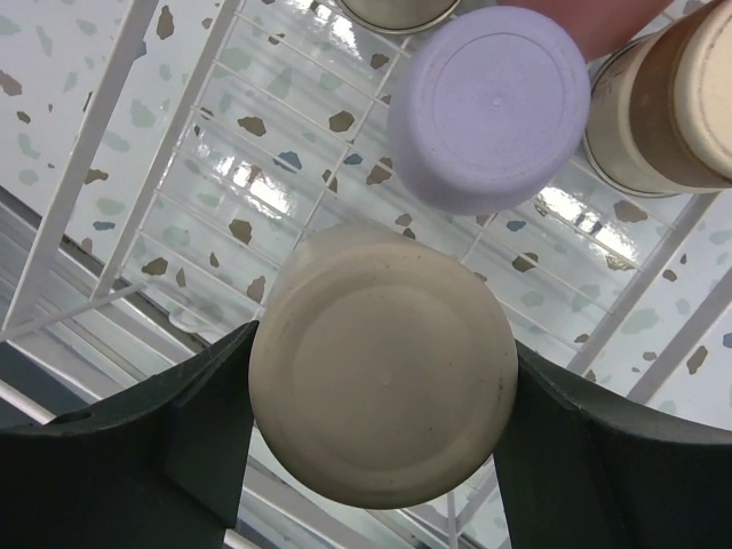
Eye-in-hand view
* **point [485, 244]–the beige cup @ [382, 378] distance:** 19.8 cm.
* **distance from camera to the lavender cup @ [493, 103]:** 12.7 cm.
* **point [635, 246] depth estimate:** 27.6 cm.
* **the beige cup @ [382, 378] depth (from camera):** 10.6 cm.
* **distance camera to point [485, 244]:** 28.6 cm.
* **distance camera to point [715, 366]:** 28.6 cm.
